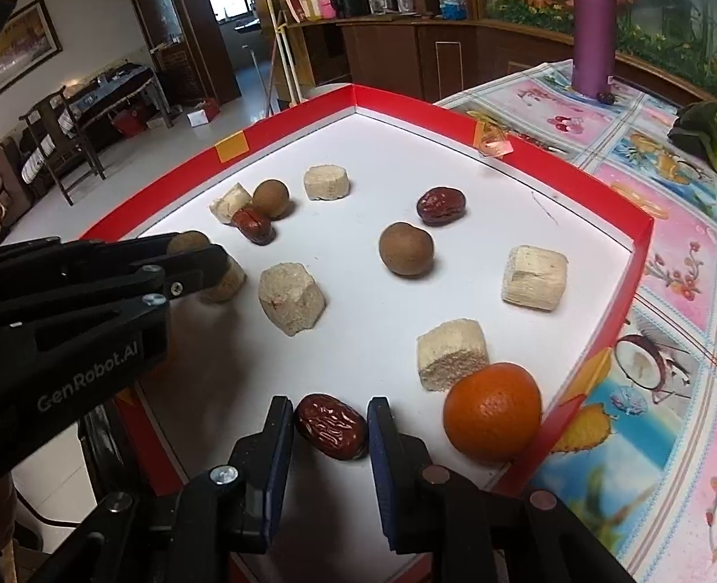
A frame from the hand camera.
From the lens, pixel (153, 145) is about 267cm away.
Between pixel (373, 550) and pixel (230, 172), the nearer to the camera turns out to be pixel (373, 550).
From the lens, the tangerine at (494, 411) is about 10cm away.
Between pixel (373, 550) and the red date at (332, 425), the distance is 5cm.
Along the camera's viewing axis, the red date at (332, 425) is 11cm out.
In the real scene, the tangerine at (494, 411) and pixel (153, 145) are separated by 347cm, point to point.
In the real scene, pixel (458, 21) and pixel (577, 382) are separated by 147cm, point to point.
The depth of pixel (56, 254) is 11cm.
